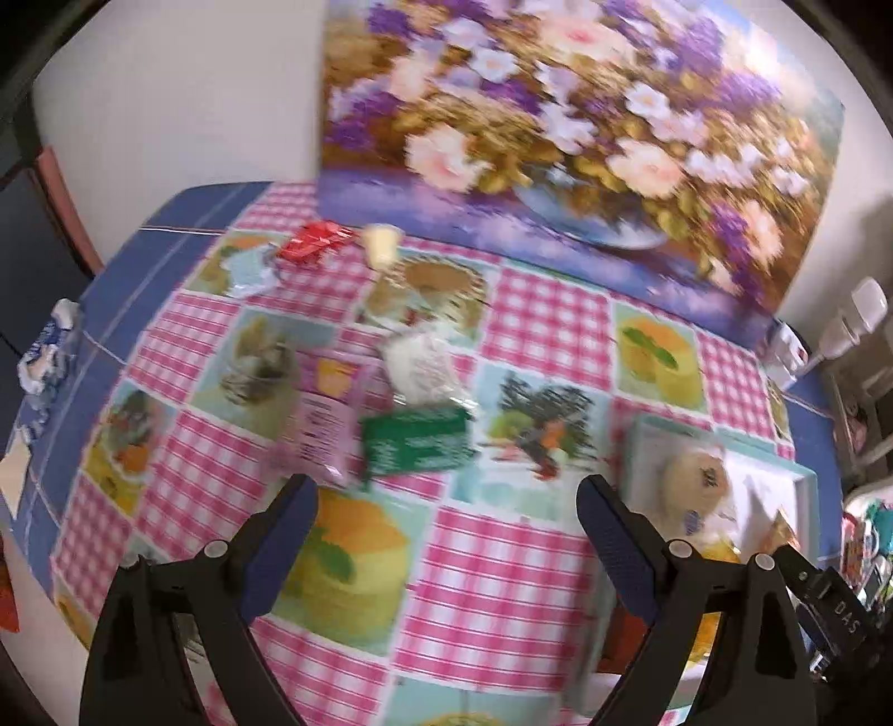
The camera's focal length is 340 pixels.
**Which direction word would mislead someone about where the pink snack packet at 314,444 is relative to the flower painting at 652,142, left or right?
Options: left | right**
right

**If you rotated this photo by 180 degrees, would the pink snack packet at 314,444 be the lower of the two, compared with the flower painting?
Options: no | yes**
no

**Which side of the frame, right or left, holds the flower painting?
Options: left | right**
right

**In top-left-origin pixel coordinates, would checking whether the y of the green packet at 407,439 is below the y of the flower painting numerically return true?
Options: no | yes**
no

